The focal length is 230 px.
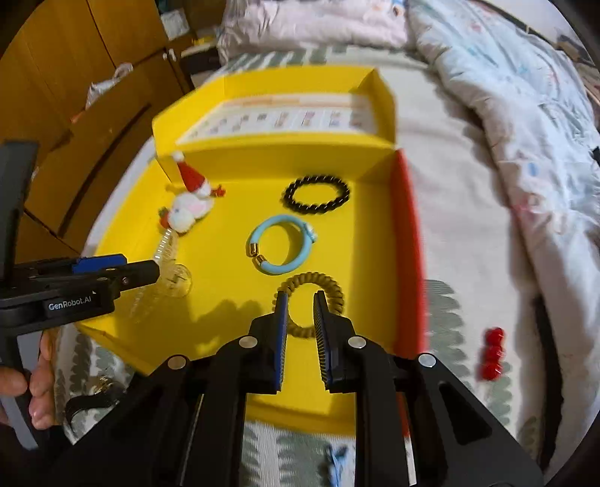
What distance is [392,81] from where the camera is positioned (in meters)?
0.402

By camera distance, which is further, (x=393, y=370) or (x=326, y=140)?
(x=326, y=140)

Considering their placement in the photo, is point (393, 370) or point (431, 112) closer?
point (393, 370)

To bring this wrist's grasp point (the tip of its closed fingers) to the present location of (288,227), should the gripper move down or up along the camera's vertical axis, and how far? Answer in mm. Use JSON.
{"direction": "up", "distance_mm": 50}

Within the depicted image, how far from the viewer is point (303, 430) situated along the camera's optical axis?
10.4 centimetres

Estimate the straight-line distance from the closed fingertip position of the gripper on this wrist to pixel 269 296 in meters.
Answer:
0.076

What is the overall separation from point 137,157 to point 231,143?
309mm

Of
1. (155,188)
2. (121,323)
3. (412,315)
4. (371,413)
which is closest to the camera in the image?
(371,413)

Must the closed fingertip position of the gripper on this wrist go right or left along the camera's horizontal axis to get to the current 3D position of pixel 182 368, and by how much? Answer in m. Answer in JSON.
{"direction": "left", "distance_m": 0.039}

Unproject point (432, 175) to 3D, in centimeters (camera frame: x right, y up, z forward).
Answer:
(17.5, 8.4, 25.4)

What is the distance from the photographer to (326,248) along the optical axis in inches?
8.63

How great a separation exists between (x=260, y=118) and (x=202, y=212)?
0.162 m

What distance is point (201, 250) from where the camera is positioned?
0.241 m

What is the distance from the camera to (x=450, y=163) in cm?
26.0

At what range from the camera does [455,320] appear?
16.7 cm

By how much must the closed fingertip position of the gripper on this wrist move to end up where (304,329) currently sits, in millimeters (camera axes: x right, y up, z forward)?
(5, -35, 48)

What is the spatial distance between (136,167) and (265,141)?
1.030 ft

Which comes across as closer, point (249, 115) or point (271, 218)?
point (271, 218)

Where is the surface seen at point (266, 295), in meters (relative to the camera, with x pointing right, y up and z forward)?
(-0.027, -0.048, 0.201)

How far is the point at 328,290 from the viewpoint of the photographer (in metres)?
0.192

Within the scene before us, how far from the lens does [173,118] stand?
11.37 inches

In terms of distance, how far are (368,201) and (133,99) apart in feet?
3.791

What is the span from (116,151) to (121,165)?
3.14 inches

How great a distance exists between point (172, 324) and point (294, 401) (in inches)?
5.41

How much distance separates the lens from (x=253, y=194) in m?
0.275

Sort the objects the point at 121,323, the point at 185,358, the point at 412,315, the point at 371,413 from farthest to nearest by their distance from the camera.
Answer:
the point at 121,323, the point at 412,315, the point at 185,358, the point at 371,413

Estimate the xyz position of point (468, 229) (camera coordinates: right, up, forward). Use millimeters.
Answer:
(197, 13, 212)
